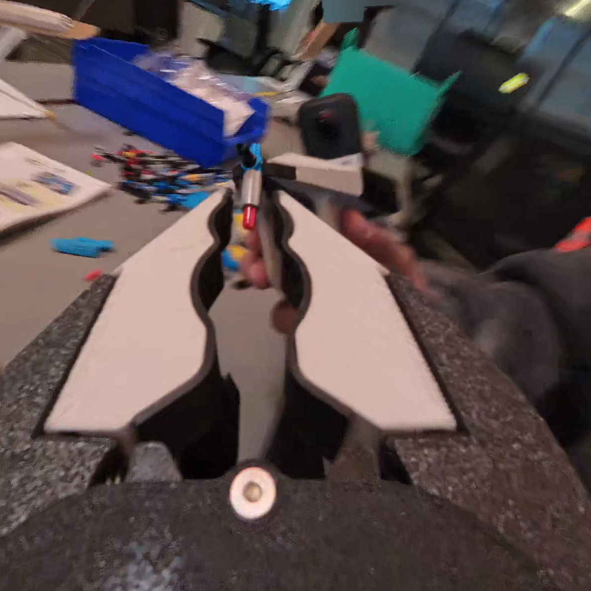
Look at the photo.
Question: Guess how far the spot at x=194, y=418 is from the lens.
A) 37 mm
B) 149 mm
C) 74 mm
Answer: C

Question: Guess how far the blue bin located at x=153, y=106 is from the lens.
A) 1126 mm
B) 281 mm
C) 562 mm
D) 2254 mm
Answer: C

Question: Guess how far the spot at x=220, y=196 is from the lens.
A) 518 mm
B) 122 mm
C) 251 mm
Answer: B

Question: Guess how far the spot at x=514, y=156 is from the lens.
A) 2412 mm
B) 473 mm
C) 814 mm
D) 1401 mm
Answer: D

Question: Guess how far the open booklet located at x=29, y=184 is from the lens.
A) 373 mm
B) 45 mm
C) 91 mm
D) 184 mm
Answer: A

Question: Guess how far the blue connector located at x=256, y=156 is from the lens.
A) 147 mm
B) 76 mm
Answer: A

